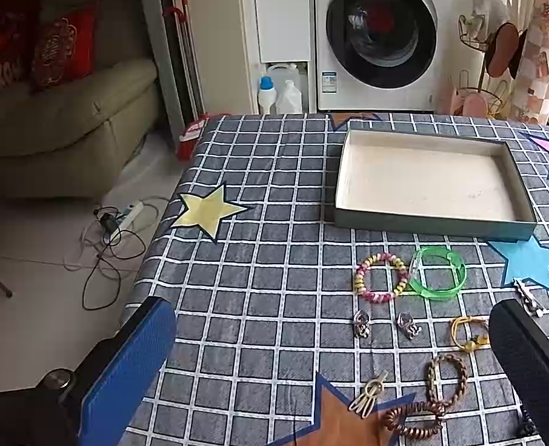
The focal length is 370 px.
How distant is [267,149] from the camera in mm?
657

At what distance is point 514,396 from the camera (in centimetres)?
30.4

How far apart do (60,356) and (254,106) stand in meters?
1.211

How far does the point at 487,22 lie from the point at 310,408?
1.520 metres

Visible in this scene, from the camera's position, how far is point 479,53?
4.598 feet

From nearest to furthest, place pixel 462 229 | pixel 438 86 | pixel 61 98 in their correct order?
pixel 462 229
pixel 61 98
pixel 438 86

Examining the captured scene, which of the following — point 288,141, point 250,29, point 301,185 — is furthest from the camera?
point 250,29

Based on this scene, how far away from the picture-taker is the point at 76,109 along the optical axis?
3.572ft

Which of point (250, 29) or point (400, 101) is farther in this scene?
point (400, 101)

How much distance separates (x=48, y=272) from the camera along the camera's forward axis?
4.067ft

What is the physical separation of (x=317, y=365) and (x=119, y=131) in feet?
3.754

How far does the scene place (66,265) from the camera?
1.257 metres

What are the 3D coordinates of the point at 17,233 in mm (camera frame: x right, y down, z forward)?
(-1164, 73, 1397)

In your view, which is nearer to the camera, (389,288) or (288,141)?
(389,288)

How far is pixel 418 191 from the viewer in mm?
535

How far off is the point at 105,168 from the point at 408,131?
1.060 m

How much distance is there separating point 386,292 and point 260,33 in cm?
146.1

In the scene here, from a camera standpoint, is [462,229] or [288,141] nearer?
[462,229]

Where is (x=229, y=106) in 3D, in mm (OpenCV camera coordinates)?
(-188, -462, 1454)

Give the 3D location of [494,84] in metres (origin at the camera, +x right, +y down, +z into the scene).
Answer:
(0.982, -0.620, 1.390)

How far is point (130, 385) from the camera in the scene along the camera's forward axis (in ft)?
0.305

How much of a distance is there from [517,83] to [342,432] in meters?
1.338

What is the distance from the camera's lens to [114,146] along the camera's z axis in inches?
47.88
